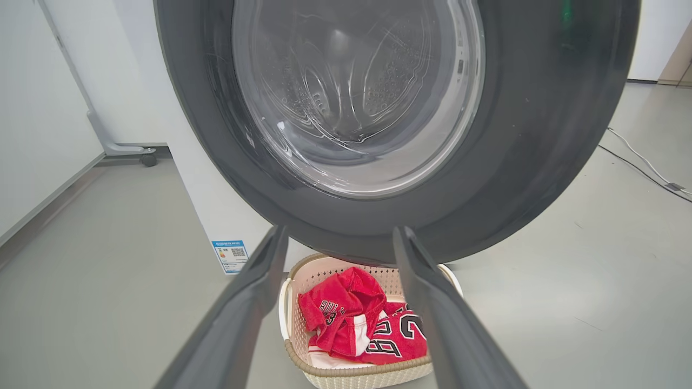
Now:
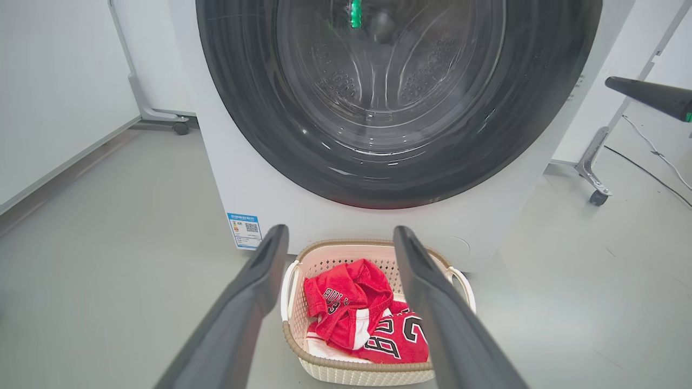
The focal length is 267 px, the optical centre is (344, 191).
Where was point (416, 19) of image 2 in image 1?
[371, 35]
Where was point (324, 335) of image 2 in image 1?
[326, 347]
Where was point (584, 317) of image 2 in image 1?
[564, 287]
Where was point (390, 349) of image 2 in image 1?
[391, 349]
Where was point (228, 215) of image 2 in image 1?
[212, 243]
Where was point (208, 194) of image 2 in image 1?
[188, 223]
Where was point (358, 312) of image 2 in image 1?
[355, 319]
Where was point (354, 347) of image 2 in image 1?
[356, 353]
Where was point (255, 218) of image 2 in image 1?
[240, 242]
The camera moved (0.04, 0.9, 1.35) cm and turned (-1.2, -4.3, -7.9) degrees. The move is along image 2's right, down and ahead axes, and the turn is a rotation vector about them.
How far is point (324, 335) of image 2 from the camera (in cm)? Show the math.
Match in image 1: (326, 347)
Lens distortion: small
With the camera's turn undone = (326, 347) rotated by (1.2, 4.3, 7.9) degrees = (326, 336)
Disparity in x = 326 − 324 = 2 px, too small to triangulate
Depth ≈ 42.5 cm
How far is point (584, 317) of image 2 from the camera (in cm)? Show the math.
Match in image 1: (564, 287)
Lens distortion: too large to triangulate
Depth ≈ 52.9 cm
